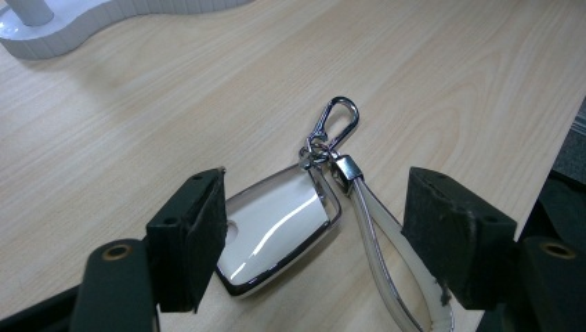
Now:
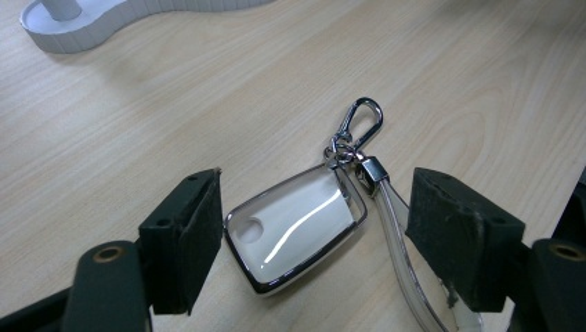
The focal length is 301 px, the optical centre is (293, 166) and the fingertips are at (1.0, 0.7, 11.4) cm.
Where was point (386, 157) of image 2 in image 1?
[362, 155]
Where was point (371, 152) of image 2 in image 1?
[347, 151]
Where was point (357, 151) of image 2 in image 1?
[332, 150]
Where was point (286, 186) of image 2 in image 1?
[262, 186]
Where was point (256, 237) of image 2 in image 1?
[231, 239]
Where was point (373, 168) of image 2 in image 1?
[347, 166]
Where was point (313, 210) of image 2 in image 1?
[288, 211]
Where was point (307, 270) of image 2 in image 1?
[283, 270]
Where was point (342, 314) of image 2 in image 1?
[317, 313]
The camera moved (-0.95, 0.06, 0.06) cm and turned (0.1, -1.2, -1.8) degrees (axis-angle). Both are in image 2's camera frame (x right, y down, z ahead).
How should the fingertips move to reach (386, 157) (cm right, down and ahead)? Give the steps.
Match in image 1: (362, 155)
Lens distortion: small
Without the rotation = (362, 155) rotated by (-0.1, 1.2, 1.8) degrees = (369, 158)
Shift in x = 369 − 386 = -17 px
Pixels from centre = 369 − 293 = 76 px
Depth = (focal length × move right − pixels from centre × move ahead) / shift = (301 × (-0.95) − 76 × 0.06) / (-17) = (-285.95 − 4.56) / (-17) = -290.51 / (-17) = 17.1 cm
Right of the camera = (x − centre x) × depth / focal length = (386 − 293) × 17.1 / 301 = 5.3 cm
Down from the camera = (y − centre y) × depth / focal length = (157 − 166) × 17.1 / 301 = -0.5 cm
Offset = (right, down, depth) − fingertips = (5.3, -0.5, 17.1) − (1.0, 0.7, 11.4) = (4.3, -1.2, 5.7) cm
Between the fingers? no
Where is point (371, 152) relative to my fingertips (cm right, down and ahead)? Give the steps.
Match in image 1: (347, 151)
Lens distortion: small
Without the rotation = (347, 151) rotated by (-0.1, 1.2, 1.8) degrees = (354, 153)
Shift in x = 354 − 371 = -17 px
Pixels from centre = 354 − 293 = 61 px
Depth = (focal length × move right − pixels from centre × move ahead) / shift = (301 × (-0.95) − 61 × 0.06) / (-17) = (-285.95 − 3.66) / (-17) = -289.61 / (-17) = 17.0 cm
Right of the camera = (x − centre x) × depth / focal length = (371 − 293) × 17.0 / 301 = 4.4 cm
Down from the camera = (y − centre y) × depth / focal length = (152 − 166) × 17.0 / 301 = -0.8 cm
Offset = (right, down, depth) − fingertips = (4.4, -0.8, 17.0) − (1.0, 0.7, 11.4) = (3.4, -1.5, 5.6) cm
Between the fingers? no
